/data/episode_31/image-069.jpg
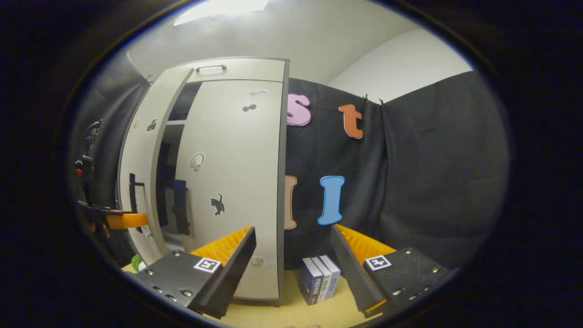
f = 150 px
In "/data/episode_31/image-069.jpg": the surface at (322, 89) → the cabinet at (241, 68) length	61.8 centimetres
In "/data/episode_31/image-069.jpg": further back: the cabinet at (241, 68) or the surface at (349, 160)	the surface at (349, 160)
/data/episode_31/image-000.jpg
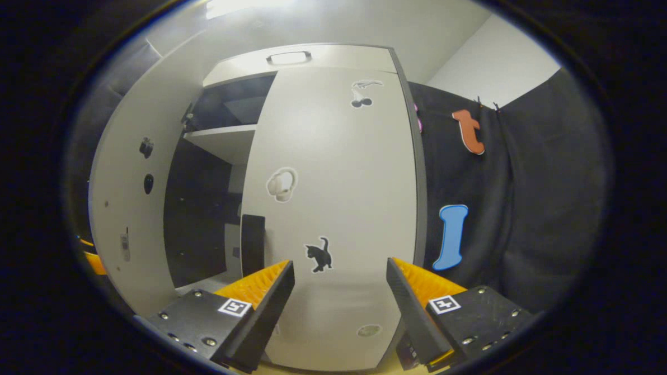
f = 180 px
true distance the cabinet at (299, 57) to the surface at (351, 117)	26.2 centimetres
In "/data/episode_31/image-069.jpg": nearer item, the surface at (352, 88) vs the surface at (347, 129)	the surface at (347, 129)
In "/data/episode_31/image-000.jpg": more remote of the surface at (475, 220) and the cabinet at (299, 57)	the surface at (475, 220)
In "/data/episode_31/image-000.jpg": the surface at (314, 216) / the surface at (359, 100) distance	22.8 centimetres
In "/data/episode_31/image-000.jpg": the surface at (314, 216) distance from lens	24.0 centimetres
